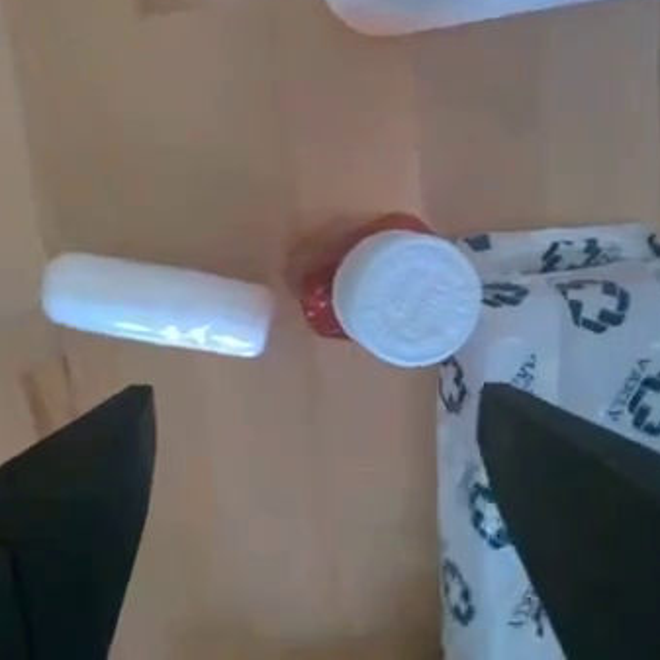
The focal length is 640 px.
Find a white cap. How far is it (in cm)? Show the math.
Position in the image: (408, 290)
Edge pixels: (333, 298), (480, 298)
Size in pixels = 480 − 333 = 147 px
True size ≈ 3.3 cm
Depth = focal length × true size ÷ size in pixels = 640 × 3.3 ÷ 147 = 14.4 cm
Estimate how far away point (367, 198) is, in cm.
23.3
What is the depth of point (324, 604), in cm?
25.5
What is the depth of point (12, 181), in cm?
22.3
